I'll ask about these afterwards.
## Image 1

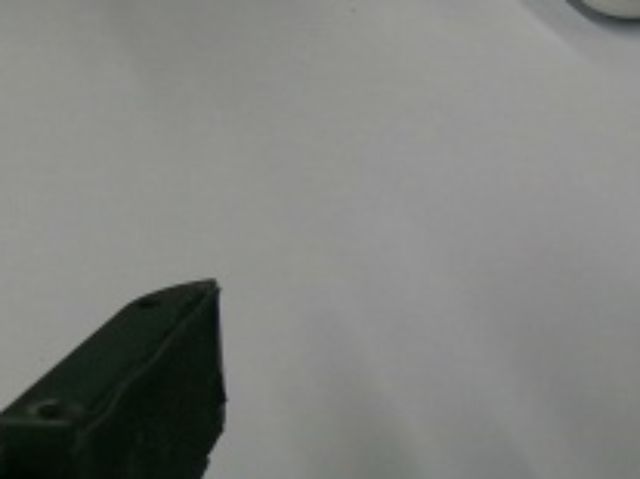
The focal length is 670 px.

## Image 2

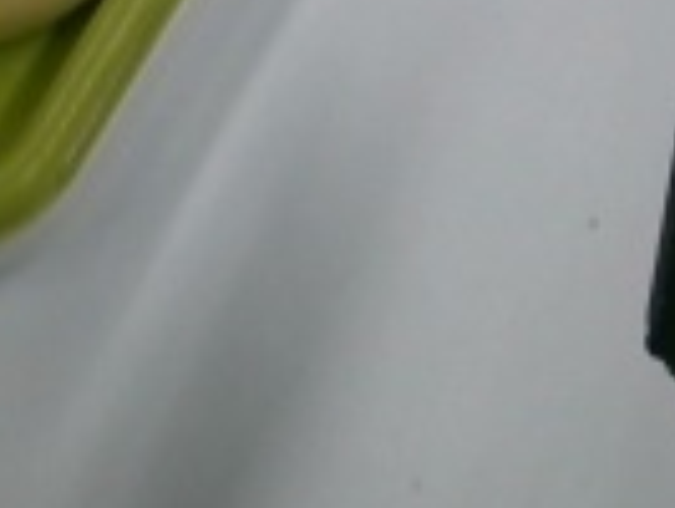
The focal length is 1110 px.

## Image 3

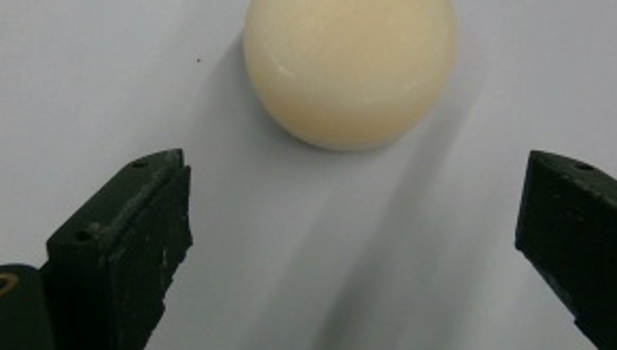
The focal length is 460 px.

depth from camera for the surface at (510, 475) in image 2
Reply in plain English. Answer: About 0.19 m from the camera.
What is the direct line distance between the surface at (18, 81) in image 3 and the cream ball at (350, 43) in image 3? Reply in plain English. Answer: Looks like 0.13 m.
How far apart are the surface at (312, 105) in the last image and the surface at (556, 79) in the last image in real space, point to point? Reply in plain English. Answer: roughly 0.10 m
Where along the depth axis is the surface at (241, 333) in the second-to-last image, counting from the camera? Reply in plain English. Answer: 0.18 m.
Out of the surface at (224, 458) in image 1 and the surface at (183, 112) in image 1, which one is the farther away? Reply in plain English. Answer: It would be the surface at (183, 112) in image 1.
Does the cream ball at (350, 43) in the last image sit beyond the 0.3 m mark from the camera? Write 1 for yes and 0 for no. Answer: 0
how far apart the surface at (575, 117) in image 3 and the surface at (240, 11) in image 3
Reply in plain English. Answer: Looks like 0.13 m.
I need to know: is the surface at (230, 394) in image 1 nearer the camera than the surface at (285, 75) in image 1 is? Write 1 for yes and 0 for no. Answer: 1
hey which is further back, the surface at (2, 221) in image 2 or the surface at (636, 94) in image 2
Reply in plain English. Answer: Probably the surface at (636, 94) in image 2.
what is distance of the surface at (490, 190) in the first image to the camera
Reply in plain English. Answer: Somewhere near 0.20 m.
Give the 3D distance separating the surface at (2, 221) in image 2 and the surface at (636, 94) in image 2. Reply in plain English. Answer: Looks like 0.11 m.
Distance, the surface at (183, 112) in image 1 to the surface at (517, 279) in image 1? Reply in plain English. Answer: 0.13 m or so.
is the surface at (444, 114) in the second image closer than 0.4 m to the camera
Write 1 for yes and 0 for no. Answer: 1
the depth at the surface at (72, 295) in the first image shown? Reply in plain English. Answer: The surface at (72, 295) in the first image shown sits about 0.20 m away.
